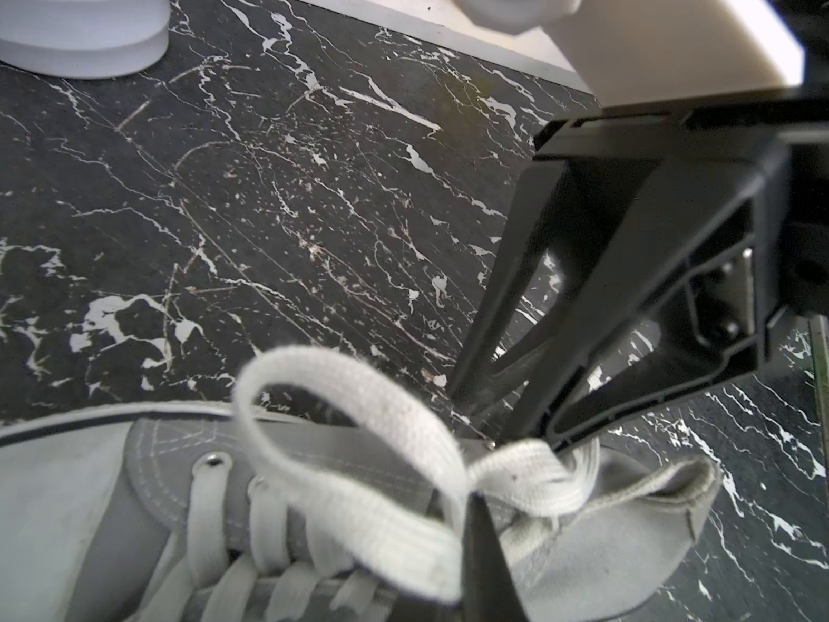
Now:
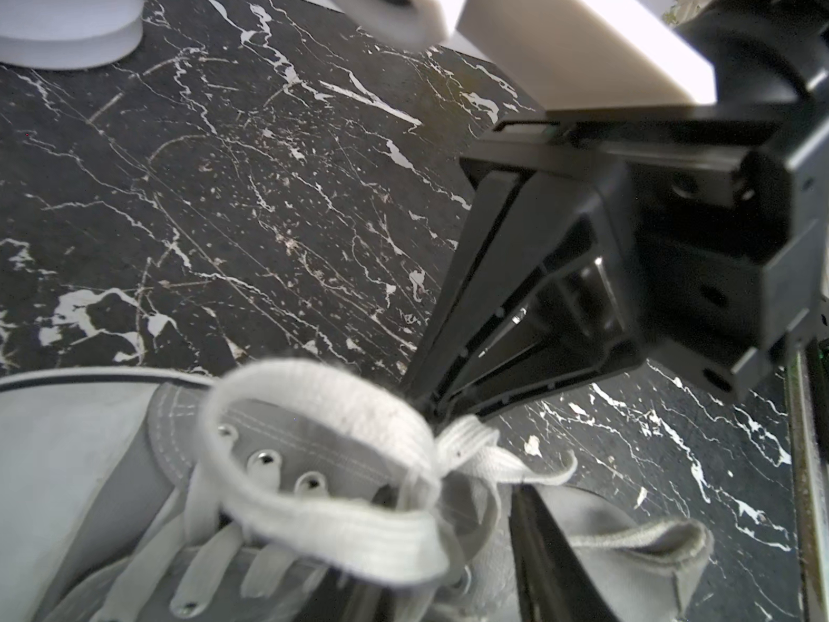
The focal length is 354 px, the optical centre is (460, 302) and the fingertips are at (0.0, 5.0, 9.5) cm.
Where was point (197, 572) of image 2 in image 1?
[215, 613]
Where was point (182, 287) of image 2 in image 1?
[208, 293]
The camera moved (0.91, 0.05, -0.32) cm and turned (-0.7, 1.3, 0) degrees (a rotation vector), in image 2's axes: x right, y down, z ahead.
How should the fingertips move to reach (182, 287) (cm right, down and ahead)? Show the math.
Same point in image 1: (208, 293)
Lens distortion: small
Corrected for the turn = (208, 293) rotated by (0.7, -1.3, 0) degrees = (196, 288)
Shift in x = 196 − 182 = 14 px
Pixels from centre = 196 − 460 = -264 px
Depth = (focal length × move right − pixels from centre × move ahead) / shift = (354 × 0.91 − (-264) × (-0.32)) / 14 = (322.14 − 84.48) / 14 = 237.66 / 14 = 17.0 cm
Right of the camera = (x − centre x) × depth / focal length = (182 − 460) × 17.0 / 354 = -13.4 cm
Down from the camera = (y − centre y) × depth / focal length = (287 − 302) × 17.0 / 354 = -0.7 cm
From the fingertips = (right, down, depth) − fingertips = (-13.4, -0.7, 17.0) − (0.0, 5.0, 9.5) = (-13.4, -5.7, 7.5) cm
Between the fingers? no
